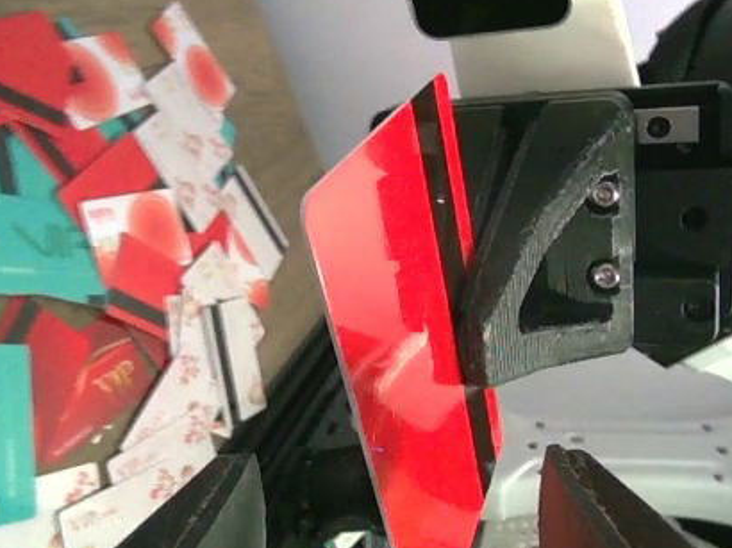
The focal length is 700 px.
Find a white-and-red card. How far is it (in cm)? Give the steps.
Location: (108, 93)
Edges: (90, 37), (111, 118)
Size in the image = √((111 − 90)² + (118 − 37)²) = 84 px
Actual size ≈ 5.7 cm
Distance = focal length × actual size ÷ size in the image = 700 × 5.7 ÷ 84 = 47.5 cm
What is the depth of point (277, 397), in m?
0.551
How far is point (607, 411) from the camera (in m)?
0.811
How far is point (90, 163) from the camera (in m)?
0.431
